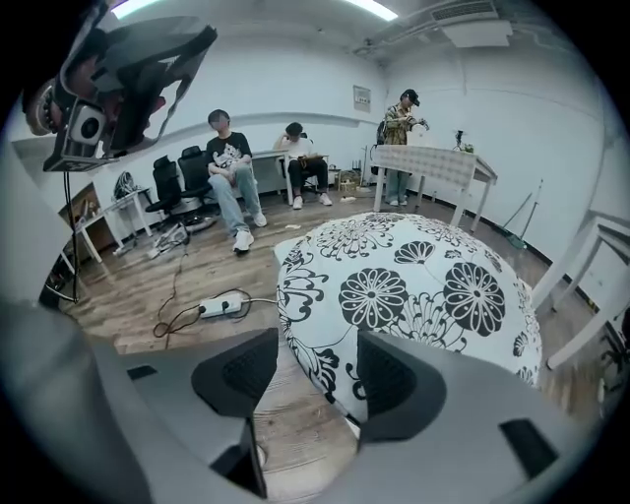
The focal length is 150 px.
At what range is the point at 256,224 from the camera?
1514 mm

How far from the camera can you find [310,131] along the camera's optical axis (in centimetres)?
228.6

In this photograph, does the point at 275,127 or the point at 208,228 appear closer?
the point at 208,228

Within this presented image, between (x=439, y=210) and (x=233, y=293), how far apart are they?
112.12 inches

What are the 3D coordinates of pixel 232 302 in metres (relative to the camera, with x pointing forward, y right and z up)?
(0.650, -0.391, -0.228)

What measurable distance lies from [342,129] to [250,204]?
2.599 metres

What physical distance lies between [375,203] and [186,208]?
289.0 cm

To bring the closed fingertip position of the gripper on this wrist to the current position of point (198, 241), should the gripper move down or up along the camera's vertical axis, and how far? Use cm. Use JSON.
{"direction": "up", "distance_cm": 19.7}

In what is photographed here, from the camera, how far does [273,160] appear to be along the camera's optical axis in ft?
7.848

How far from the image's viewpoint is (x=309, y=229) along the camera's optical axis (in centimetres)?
134.8

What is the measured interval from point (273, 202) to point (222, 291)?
1.827m

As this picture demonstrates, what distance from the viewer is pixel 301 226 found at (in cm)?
141.0

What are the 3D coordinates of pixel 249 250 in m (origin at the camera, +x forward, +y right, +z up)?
(1.096, -0.497, 0.041)

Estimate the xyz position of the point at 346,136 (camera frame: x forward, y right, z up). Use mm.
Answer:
(2534, 690, 2469)

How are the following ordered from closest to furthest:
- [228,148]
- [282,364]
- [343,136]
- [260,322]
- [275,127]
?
[282,364] < [260,322] < [228,148] < [275,127] < [343,136]

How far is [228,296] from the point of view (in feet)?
2.227

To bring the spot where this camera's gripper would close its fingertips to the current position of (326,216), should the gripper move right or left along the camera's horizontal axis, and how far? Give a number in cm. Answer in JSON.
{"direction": "right", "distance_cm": 15.1}

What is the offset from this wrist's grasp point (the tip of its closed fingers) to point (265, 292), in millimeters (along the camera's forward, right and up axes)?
(639, -246, -142)

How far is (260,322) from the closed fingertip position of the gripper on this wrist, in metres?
0.600

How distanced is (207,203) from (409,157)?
9.278 ft

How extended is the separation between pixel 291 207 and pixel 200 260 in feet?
4.336

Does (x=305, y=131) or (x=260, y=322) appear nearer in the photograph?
(x=260, y=322)

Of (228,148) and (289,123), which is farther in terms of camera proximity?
(289,123)

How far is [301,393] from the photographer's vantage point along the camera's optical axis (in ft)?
1.301

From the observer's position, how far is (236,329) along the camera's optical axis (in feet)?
1.878

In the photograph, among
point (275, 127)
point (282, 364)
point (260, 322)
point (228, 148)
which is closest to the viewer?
point (282, 364)

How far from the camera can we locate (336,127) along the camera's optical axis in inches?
93.31
